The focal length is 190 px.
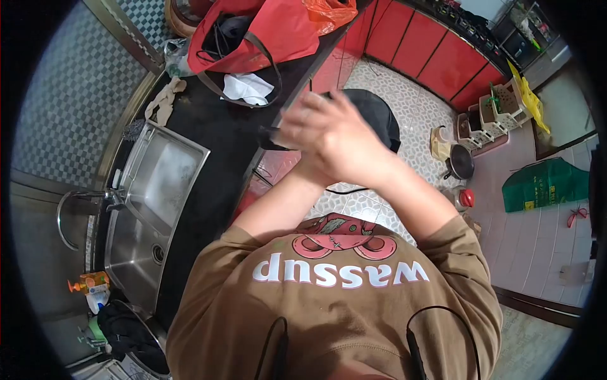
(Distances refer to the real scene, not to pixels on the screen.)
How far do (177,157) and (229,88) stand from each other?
13.90 inches

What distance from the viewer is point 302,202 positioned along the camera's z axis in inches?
12.07

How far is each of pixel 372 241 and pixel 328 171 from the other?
0.110m

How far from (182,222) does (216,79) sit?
1.560 feet

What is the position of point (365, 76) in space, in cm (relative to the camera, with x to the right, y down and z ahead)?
(50.6, -100.5, 140.6)

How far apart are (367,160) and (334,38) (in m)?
0.687

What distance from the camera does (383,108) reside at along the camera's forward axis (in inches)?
10.39

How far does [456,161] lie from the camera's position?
1264 mm

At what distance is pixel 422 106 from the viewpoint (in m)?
1.355

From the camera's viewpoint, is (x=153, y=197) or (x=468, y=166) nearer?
(x=153, y=197)

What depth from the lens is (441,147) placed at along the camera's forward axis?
127.6 cm

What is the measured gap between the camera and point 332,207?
1.348 metres

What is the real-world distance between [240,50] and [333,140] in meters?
0.365

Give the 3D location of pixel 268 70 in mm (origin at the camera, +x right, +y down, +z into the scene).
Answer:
(-130, -417, 554)

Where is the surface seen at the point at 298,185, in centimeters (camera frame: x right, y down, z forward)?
(-1.3, -1.3, 29.8)

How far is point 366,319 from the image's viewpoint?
0.156 metres

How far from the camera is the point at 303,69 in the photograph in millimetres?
553

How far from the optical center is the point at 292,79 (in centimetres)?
54.7

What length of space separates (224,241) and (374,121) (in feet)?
0.960
